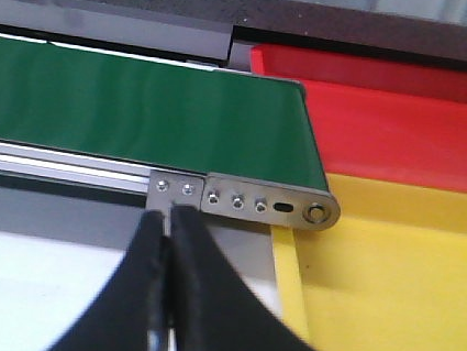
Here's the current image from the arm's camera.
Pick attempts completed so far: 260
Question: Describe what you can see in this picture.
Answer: A dark green panel sits beside a metal rail with several screws or bolts on its end plate. To the right are a bright red area and a yellow area with raised edges. A dark, blurry shape rises from the bottom of the view, over a pale surface.

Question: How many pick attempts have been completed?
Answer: 260 pick attempts have been completed so far.

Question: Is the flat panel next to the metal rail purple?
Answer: No, it's dark green.

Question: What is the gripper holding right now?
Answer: Nothing that can be seen.

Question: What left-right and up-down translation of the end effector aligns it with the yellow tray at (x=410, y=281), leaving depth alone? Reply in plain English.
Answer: Aligning the claw with the yellow tray at (x=410, y=281) in the tool frame takes 157 millimetres right and 164 millimetres down.

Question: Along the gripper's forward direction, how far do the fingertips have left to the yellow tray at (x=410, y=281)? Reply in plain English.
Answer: The axial distance from the jaws to the yellow tray at (x=410, y=281) is 198 millimetres.

